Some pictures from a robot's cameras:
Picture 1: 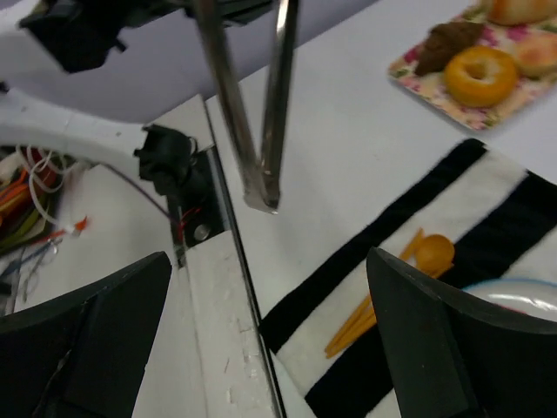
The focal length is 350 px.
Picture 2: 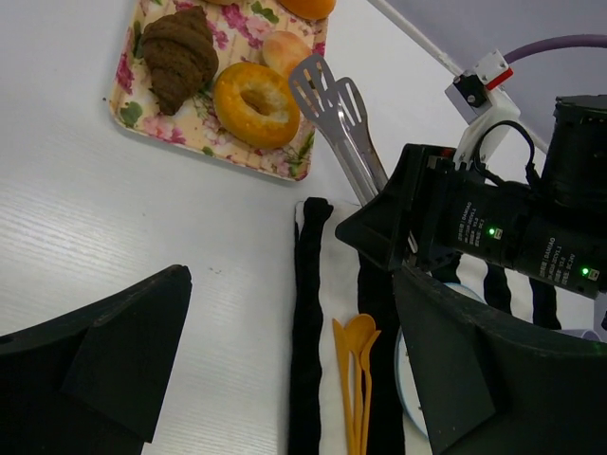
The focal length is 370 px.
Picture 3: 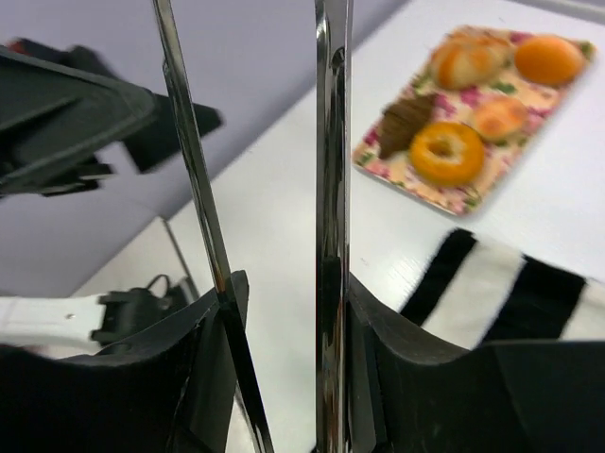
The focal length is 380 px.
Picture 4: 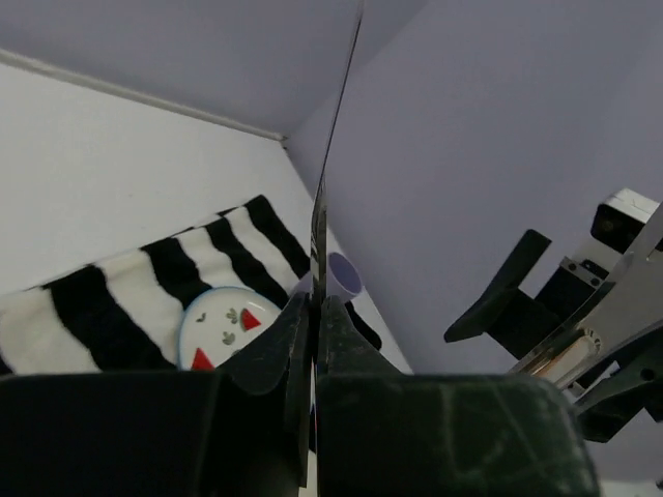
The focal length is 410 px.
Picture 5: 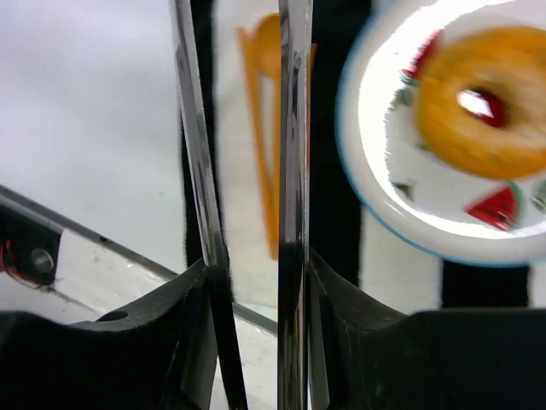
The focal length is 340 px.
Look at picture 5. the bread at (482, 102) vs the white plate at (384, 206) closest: the bread
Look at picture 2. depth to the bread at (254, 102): 387 mm
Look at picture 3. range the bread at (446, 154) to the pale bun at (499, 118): 75 mm
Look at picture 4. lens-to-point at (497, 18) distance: 770 mm
